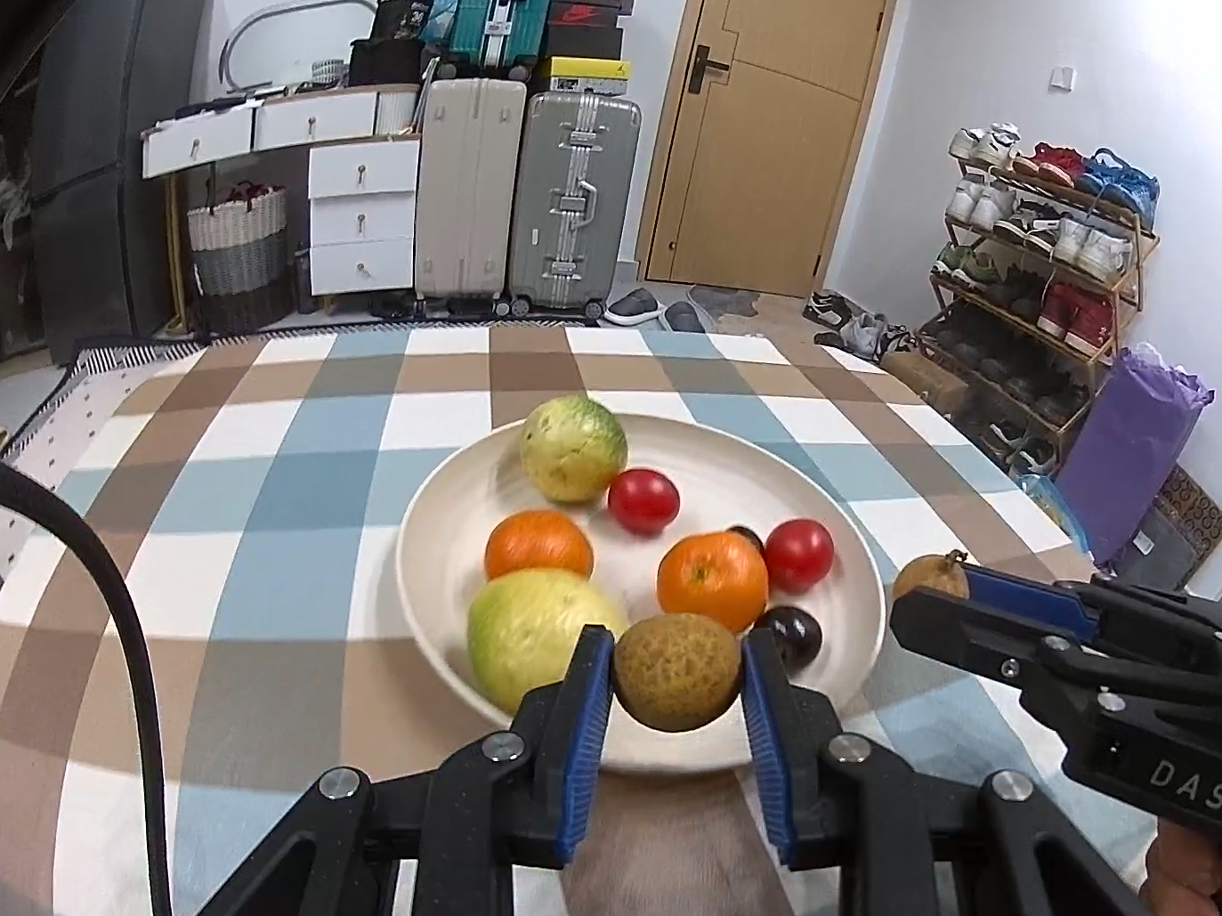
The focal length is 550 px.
Would a left-to-right scan of this photo reach the red tomato at x=797, y=547 before the green fruit at x=575, y=442?
A. yes
B. no
Answer: B
Would the small round brown-speckled fruit at x=679, y=664 need a longer hook than the green fruit at x=575, y=442 to pull it in to the camera?
A. no
B. yes
Answer: A
If this image were mirrored top-to-bottom, would the red tomato at x=797, y=547 then be to the right or left of the green fruit at x=575, y=442?
A. left
B. right
Answer: B
If an editor dragged the two together until they overlapped, respecting occlusion by depth, which of the small round brown-speckled fruit at x=679, y=664 or the green fruit at x=575, y=442 would get covered?
A. the green fruit
B. the small round brown-speckled fruit
Answer: A
